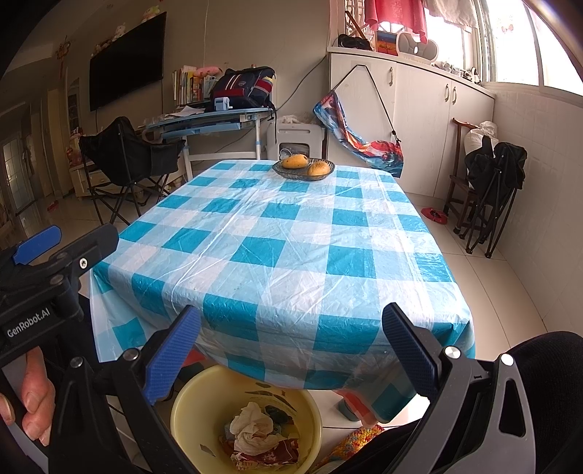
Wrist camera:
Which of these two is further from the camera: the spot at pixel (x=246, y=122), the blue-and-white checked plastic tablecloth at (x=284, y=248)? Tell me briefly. That would be the spot at pixel (x=246, y=122).
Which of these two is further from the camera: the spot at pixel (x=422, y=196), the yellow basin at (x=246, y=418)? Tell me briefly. That would be the spot at pixel (x=422, y=196).
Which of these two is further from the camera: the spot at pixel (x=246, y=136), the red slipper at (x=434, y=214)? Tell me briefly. That would be the spot at pixel (x=246, y=136).
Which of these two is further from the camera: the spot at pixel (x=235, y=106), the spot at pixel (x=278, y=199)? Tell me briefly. That would be the spot at pixel (x=235, y=106).
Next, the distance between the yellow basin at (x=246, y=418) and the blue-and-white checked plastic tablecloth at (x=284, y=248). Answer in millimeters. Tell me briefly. I'd say 322mm.
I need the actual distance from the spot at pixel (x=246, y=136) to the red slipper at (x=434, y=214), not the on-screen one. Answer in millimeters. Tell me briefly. About 1431mm, straight-line.
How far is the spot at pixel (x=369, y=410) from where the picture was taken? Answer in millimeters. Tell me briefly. Somewhere near 270mm.
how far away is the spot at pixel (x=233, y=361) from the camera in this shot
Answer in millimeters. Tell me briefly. Approximately 272mm.
